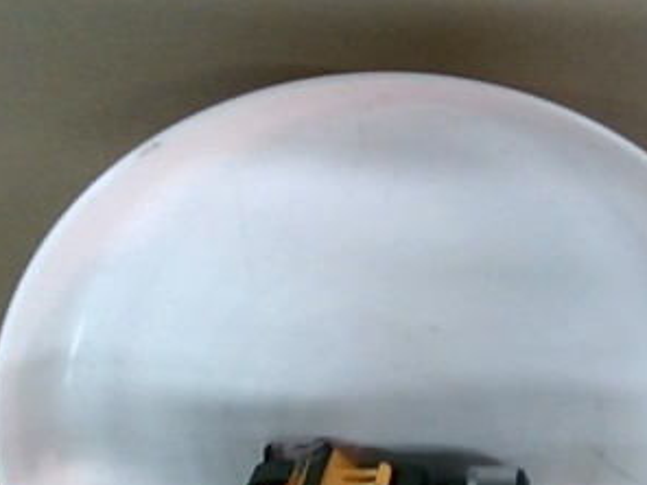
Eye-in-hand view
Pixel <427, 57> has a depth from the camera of 18.4 cm.
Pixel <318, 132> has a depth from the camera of 18.5 cm.
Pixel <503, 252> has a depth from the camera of 19.0 cm.
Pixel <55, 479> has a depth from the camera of 21.3 cm.
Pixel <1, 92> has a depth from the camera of 20.0 cm.
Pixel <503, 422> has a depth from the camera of 20.4 cm.
